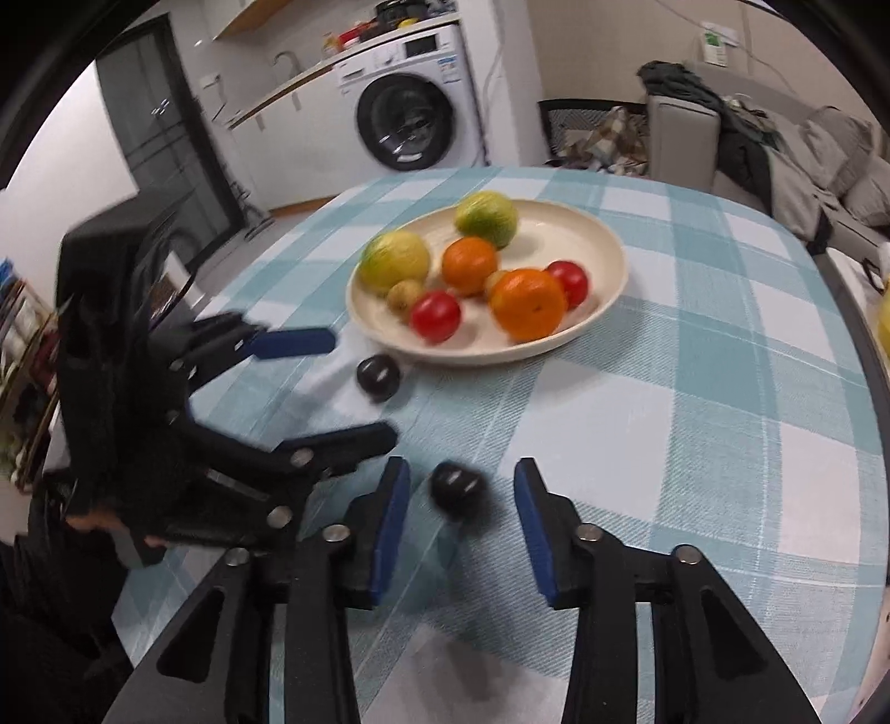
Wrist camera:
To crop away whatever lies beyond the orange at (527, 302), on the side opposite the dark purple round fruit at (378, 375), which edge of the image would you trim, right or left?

Right

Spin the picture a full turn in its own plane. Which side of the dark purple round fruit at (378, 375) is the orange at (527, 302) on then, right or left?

Right

